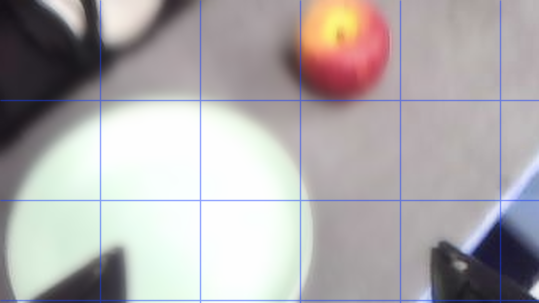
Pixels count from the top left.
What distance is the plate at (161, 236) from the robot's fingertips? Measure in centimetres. 37.7
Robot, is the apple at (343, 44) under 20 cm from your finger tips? No
